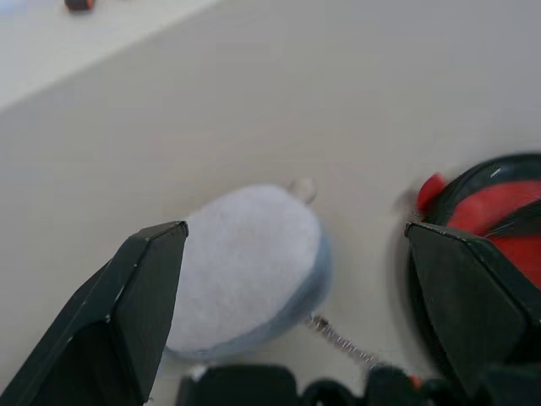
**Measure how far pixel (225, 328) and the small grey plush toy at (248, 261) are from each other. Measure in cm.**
It's about 3.3 cm.

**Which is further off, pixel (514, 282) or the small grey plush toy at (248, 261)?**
the small grey plush toy at (248, 261)

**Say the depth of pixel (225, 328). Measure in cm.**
It's about 14.6 cm away.

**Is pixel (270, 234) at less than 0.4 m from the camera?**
Yes

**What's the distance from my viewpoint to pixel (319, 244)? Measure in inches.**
That's 6.7 in.

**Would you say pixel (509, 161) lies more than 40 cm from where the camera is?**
No

